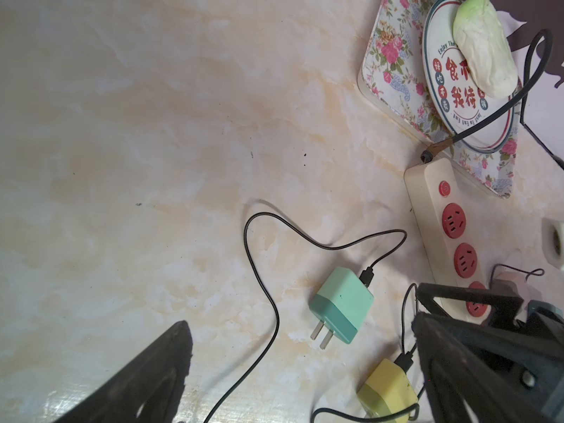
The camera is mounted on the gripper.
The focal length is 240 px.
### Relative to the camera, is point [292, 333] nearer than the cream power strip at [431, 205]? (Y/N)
Y

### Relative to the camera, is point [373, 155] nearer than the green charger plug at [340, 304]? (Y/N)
N

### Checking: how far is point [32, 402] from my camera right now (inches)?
5.9 in

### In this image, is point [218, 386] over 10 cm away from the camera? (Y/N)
Y

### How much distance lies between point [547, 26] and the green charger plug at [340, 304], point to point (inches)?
18.2 in

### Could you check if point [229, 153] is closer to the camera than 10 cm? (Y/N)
N

